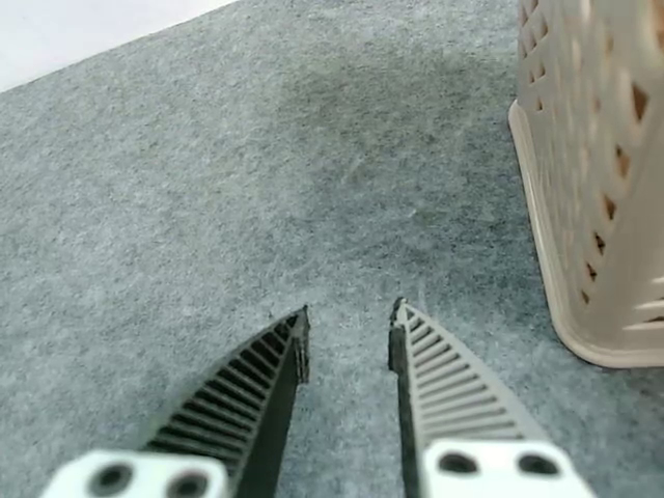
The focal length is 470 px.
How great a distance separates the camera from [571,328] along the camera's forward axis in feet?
0.54

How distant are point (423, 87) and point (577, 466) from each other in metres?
0.19

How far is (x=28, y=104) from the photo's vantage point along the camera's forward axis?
0.38 m

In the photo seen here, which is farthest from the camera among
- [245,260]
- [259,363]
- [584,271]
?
[245,260]

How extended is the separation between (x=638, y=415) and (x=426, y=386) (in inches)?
3.76

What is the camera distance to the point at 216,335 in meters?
0.21

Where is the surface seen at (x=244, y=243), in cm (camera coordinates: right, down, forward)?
(-4.4, -0.3, 23.5)

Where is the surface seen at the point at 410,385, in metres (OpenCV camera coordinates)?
(0.016, 0.028, 0.096)

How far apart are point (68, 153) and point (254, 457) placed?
31.2 centimetres

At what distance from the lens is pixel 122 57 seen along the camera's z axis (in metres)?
0.38

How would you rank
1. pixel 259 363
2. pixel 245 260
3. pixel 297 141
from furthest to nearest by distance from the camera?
pixel 297 141 > pixel 245 260 > pixel 259 363

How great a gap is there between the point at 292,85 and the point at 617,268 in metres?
0.23

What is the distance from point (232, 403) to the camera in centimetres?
9.3

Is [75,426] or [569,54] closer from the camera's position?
[569,54]

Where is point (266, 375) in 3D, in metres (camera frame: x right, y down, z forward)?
(-0.015, 0.029, 0.106)

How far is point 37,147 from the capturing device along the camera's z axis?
341 millimetres

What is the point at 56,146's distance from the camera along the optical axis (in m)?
0.33

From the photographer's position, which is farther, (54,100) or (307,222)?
(54,100)

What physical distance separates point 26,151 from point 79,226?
0.11 meters

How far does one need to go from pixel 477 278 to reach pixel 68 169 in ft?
0.90

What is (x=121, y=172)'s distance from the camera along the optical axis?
296mm

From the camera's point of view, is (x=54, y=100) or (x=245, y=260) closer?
(x=245, y=260)

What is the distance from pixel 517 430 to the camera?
0.08 metres
